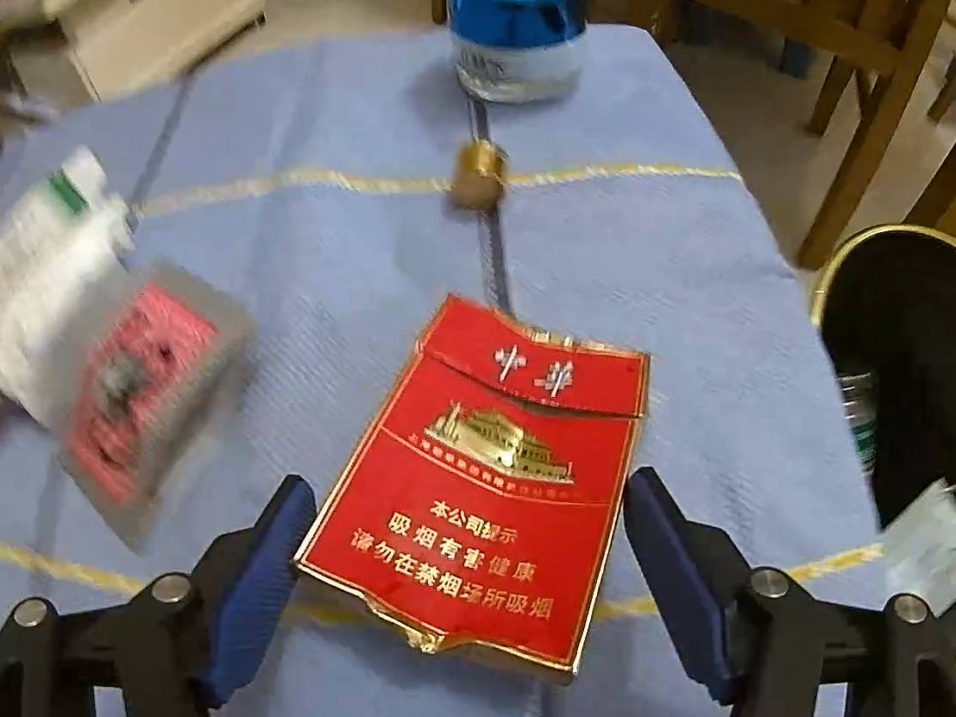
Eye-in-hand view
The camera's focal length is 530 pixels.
* **grip width for the red cigarette pack at (488, 484):** 2.2 inches
* **the red cigarette pack at (488, 484) z distance from camera:** 4.1 inches
* **true distance the blue-lidded jar at (512, 27) to the blue tablecloth at (334, 267):** 4.8 inches
